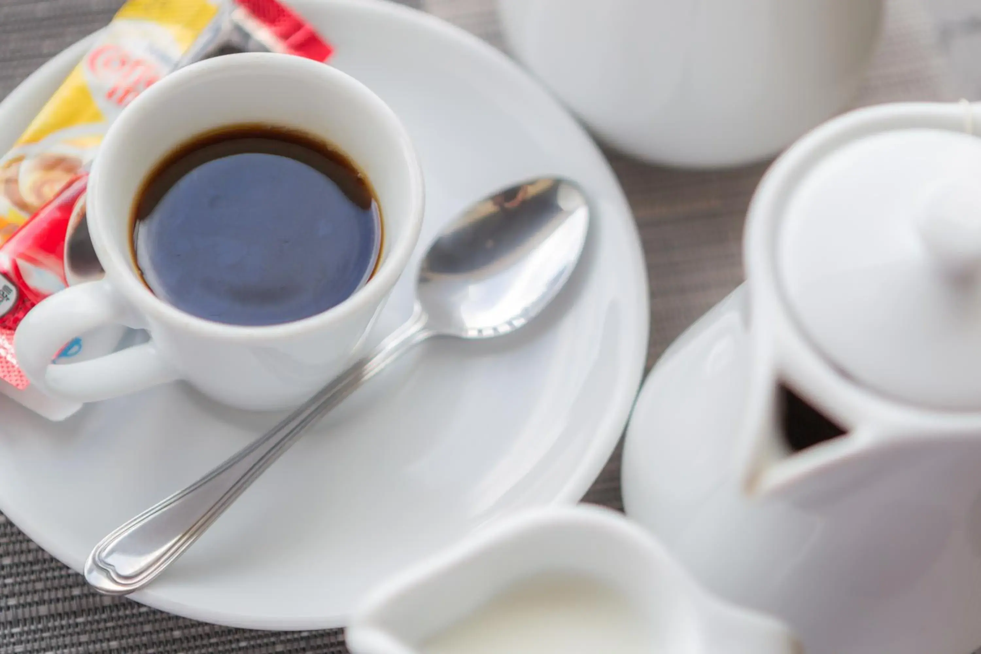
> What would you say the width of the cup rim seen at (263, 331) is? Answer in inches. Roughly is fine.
2 inches
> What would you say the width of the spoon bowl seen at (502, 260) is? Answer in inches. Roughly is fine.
1 inch
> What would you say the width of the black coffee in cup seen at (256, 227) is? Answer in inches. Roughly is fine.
2 inches
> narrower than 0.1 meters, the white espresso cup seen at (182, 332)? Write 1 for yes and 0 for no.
1
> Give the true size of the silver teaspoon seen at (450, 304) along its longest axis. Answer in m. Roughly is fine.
0.13 meters
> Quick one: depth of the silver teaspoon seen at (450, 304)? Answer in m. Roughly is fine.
0.28 meters
